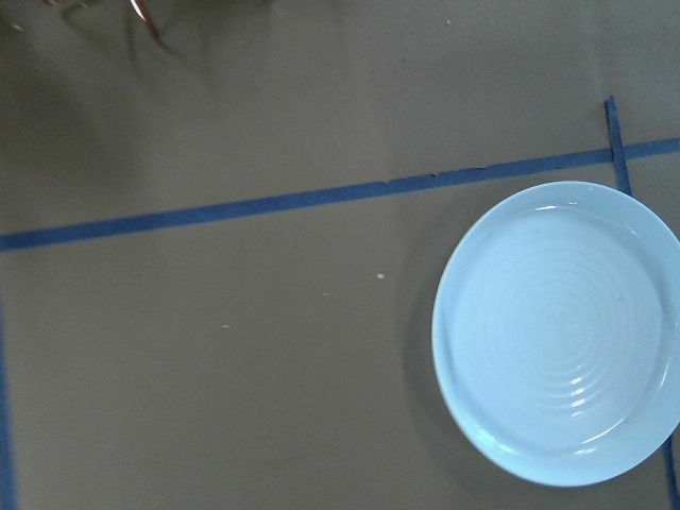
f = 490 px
the spot at <599, 107> range from camera: 13.5 inches
the spot at <143, 299> z distance from camera: 11.3 inches
the spot at <96, 446> depth from viewpoint: 10.9 inches
